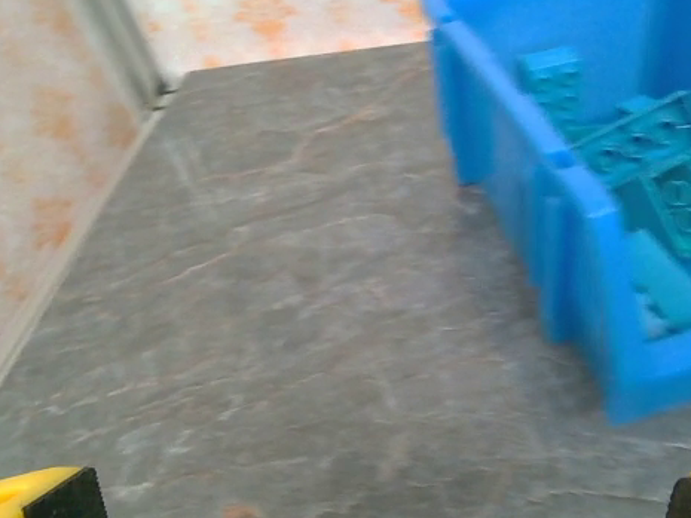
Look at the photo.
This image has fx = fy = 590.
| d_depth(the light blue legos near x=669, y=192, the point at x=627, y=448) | 0.059 m. |
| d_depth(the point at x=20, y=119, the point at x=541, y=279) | 0.220 m. |
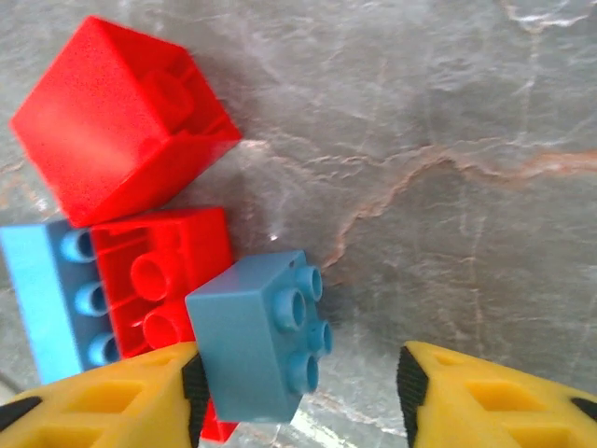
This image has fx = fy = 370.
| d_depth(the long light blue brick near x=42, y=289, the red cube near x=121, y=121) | 0.021 m. |
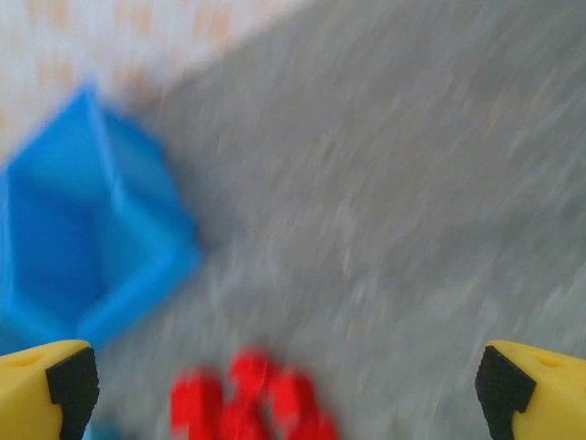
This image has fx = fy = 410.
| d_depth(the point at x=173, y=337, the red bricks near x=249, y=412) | 0.085 m. |
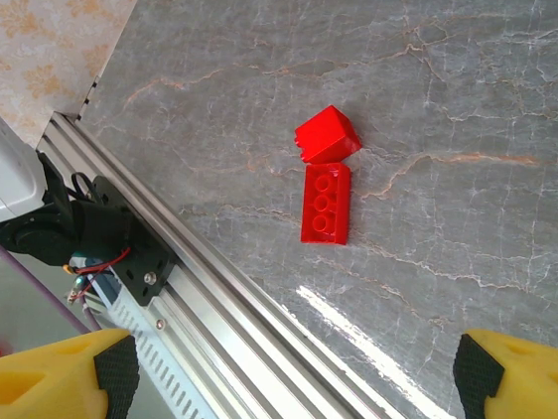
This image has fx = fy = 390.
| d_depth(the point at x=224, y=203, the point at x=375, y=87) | 0.075 m. |
